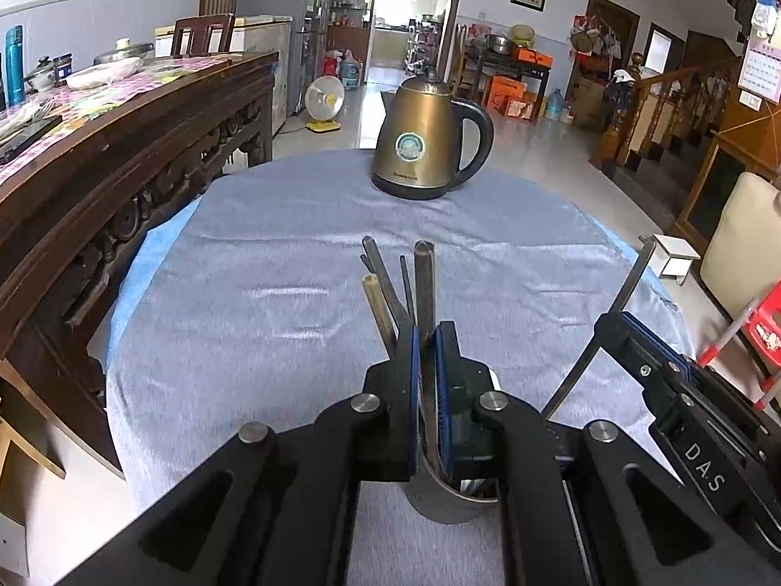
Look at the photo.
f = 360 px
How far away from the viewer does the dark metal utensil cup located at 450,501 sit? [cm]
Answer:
17.9 cm.
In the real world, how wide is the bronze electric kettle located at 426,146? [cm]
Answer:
20.6 cm.
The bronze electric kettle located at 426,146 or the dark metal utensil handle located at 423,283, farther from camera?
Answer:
The bronze electric kettle.
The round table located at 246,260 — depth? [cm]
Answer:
44.2 cm.
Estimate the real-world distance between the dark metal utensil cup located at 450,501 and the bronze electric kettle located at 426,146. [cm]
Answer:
53.6 cm.
